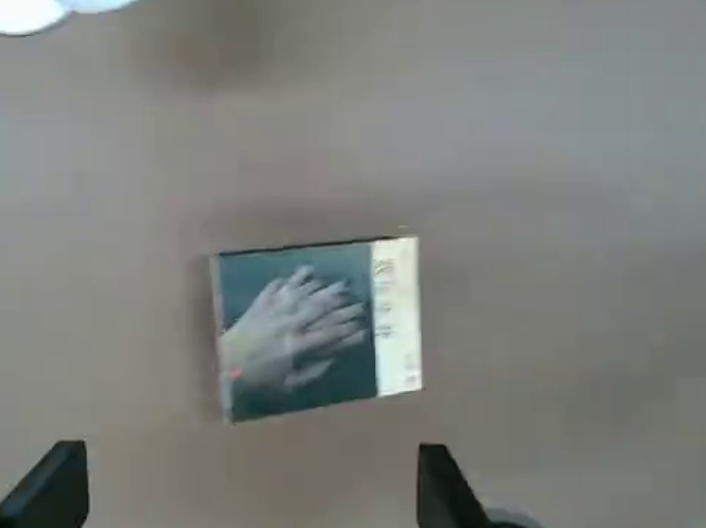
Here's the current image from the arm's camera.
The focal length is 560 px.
Distance from the claw tips to the book at pixel (316,320) is estimated at 40.2 cm.
